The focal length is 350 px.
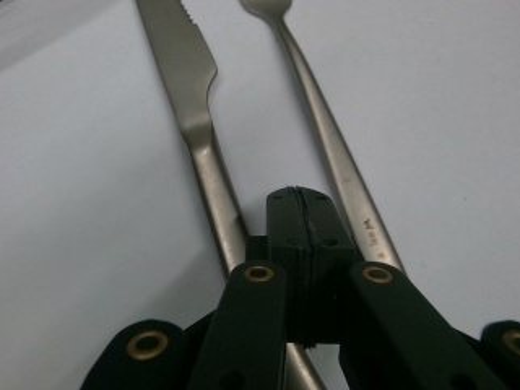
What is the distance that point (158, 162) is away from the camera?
0.403 feet

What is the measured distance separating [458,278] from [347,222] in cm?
4.1

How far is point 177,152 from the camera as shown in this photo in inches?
4.92

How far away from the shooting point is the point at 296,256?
76mm

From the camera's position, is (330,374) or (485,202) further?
(485,202)

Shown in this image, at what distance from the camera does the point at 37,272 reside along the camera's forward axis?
0.11 m

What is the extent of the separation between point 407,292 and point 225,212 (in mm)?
65

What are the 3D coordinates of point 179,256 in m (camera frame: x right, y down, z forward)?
(-0.025, 0.019, 0.111)

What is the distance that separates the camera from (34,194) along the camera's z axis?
116 mm

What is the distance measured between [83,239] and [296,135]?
0.263 ft

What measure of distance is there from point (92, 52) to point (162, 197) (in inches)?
2.69

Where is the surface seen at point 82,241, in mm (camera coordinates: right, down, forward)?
(-56, 15, 111)

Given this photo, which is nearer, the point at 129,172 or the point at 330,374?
the point at 330,374

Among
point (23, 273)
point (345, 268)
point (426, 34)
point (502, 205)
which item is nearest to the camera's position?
point (345, 268)

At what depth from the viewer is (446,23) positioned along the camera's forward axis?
0.522ft

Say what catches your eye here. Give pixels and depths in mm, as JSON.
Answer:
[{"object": "fork", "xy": [332, 138], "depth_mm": 128}, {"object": "knife", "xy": [195, 122], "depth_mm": 128}]

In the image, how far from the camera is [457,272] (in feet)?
0.38

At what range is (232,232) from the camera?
0.10 m
